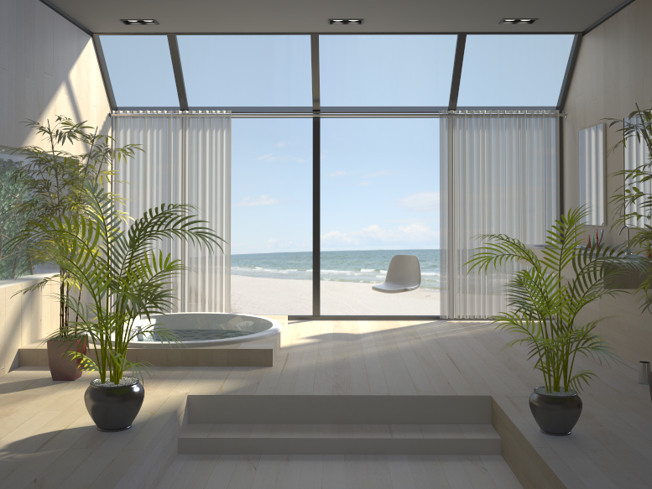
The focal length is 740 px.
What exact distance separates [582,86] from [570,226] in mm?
3659

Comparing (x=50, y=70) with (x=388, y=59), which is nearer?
(x=50, y=70)

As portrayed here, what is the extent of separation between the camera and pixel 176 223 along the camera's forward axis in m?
3.90

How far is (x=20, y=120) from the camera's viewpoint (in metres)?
5.31

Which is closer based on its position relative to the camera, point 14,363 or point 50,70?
point 14,363

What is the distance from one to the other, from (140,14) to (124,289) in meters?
3.18

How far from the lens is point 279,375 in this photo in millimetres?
5103

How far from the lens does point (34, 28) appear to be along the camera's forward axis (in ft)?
18.1

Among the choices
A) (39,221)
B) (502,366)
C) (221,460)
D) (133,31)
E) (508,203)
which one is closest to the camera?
(221,460)

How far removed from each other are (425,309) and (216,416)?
13489 mm

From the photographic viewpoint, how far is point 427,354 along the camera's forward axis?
5.81 metres

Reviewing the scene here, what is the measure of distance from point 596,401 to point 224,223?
4.13 m

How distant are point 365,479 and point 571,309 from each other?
1363mm

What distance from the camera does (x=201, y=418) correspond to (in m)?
4.58

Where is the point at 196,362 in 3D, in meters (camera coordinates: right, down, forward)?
(-0.92, 0.84, 5.38)

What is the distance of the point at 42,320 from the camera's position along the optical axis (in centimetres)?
582

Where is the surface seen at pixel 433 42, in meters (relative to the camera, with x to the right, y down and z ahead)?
(2.56, -4.81, 17.37)

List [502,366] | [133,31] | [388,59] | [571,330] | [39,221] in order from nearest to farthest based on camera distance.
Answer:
[571,330]
[39,221]
[502,366]
[133,31]
[388,59]

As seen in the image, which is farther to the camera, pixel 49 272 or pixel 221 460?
pixel 49 272

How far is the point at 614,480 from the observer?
3170mm

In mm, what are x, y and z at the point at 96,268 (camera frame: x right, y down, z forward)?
(-1137, 119, 3713)

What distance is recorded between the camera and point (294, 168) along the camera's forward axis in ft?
58.0

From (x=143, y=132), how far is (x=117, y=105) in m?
9.51
